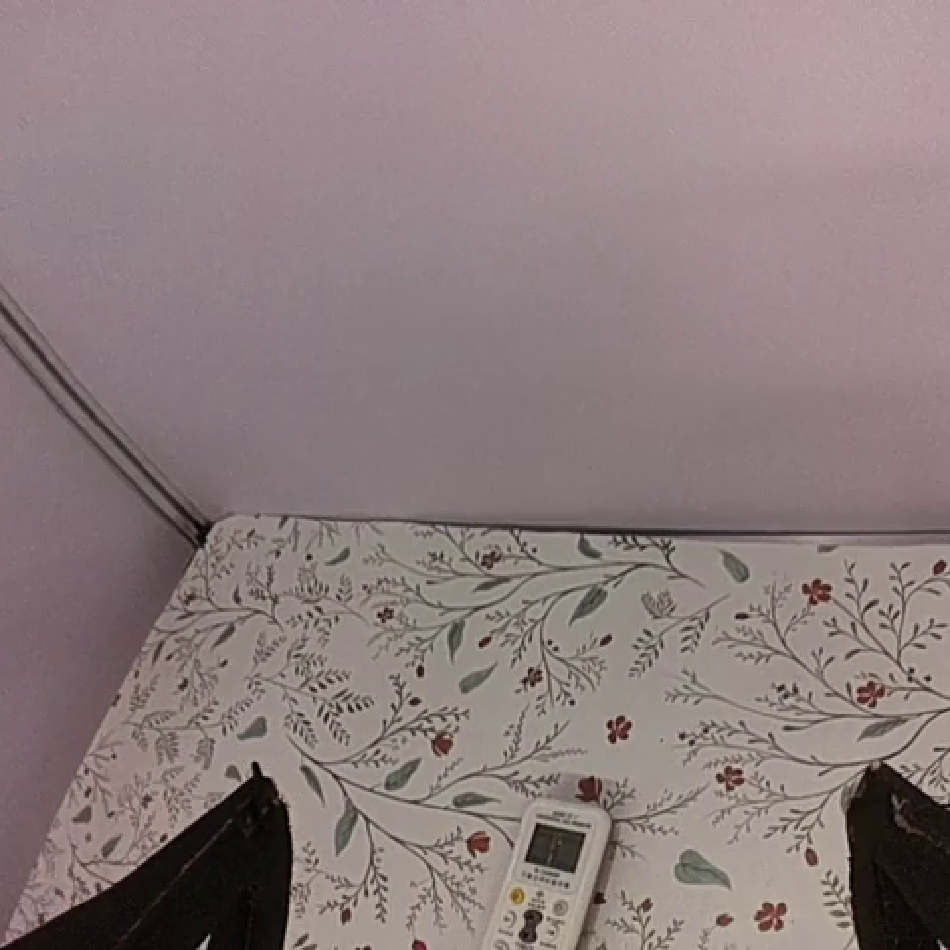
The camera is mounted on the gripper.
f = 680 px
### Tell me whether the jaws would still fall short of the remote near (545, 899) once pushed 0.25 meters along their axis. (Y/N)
N

